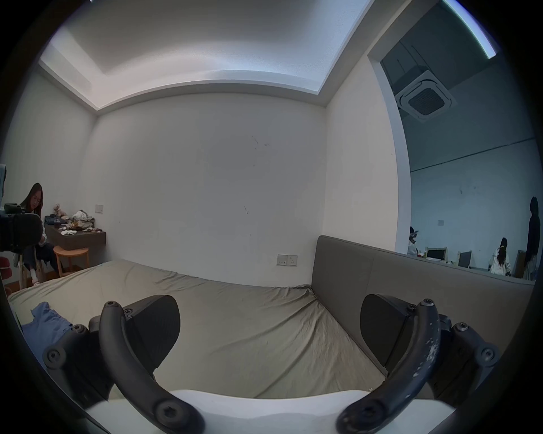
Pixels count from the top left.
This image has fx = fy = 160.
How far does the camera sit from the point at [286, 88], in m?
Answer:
1.24m or so.
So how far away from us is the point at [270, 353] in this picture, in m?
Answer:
It's roughly 0.54m from the lens.
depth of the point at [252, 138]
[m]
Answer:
Its depth is about 1.35m.
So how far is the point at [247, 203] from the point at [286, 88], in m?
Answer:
About 1.21m apart.
